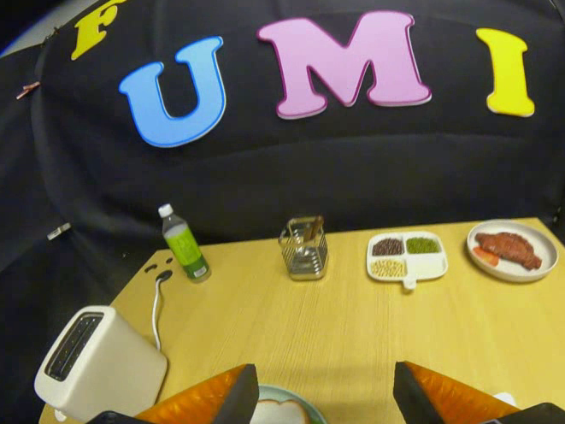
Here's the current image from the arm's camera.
How far is the white toaster at x=102, y=363 from me, looking through this camera? Tell me briefly.
Answer:
It's 10.2 inches away.
How far is the green bottle at x=185, y=244 from me, looking through this camera? Tell me briefly.
Answer:
24.5 inches, roughly.
Depth-wise, which is further back, the spot at x=368, y=84 or the spot at x=460, y=332? Tell me briefly.
Answer:
The spot at x=368, y=84 is deeper.
How big is the depth gap between the spot at x=208, y=188 and the spot at x=503, y=365? Tell me briefly.
Answer:
21.5 inches.
Can you tell how far the spot at x=228, y=234 is from the camera? Tell me briefly.
Answer:
Estimated at 32.7 inches.
